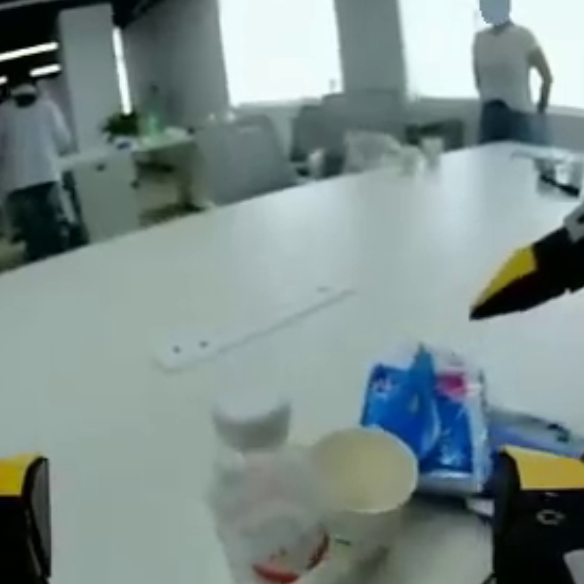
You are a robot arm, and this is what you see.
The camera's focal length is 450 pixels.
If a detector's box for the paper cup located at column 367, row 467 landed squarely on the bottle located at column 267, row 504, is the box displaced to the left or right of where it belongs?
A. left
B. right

A

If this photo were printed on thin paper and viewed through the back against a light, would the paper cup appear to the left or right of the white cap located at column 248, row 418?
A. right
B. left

B

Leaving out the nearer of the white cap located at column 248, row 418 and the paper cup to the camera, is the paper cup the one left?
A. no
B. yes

B

